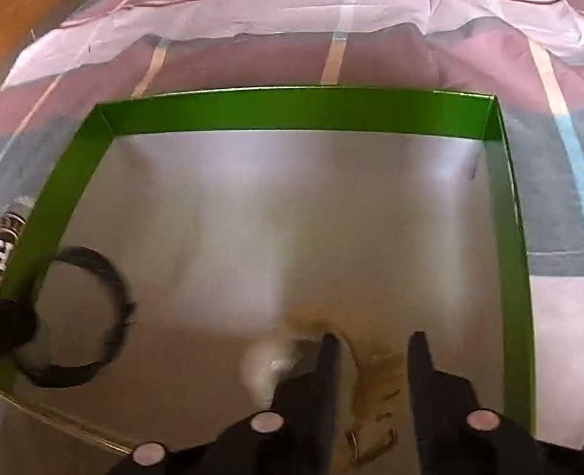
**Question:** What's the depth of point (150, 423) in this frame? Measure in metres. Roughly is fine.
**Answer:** 0.21 m

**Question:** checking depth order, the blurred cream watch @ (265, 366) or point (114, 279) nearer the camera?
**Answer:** the blurred cream watch @ (265, 366)

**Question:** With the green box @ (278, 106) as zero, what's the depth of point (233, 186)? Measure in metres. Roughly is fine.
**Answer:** 0.05 m

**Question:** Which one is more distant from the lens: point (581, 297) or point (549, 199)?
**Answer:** point (549, 199)

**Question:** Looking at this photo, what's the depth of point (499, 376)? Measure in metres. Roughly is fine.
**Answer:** 0.18 m

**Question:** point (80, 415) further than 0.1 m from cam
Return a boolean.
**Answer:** true

